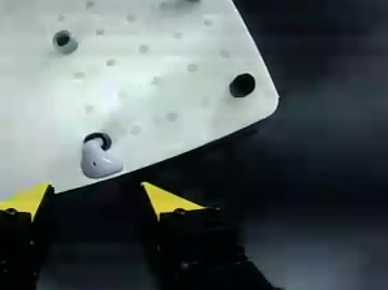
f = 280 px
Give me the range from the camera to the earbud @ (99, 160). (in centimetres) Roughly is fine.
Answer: about 11 cm
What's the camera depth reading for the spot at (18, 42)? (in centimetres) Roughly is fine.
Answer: about 14 cm
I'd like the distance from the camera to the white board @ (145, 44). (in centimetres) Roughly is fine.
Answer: about 14 cm
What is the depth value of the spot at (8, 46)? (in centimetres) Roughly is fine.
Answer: about 14 cm
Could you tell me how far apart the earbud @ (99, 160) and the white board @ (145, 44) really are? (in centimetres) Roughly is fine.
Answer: about 7 cm
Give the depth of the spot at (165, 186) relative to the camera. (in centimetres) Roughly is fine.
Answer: about 15 cm
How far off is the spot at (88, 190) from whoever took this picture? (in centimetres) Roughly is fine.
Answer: about 15 cm
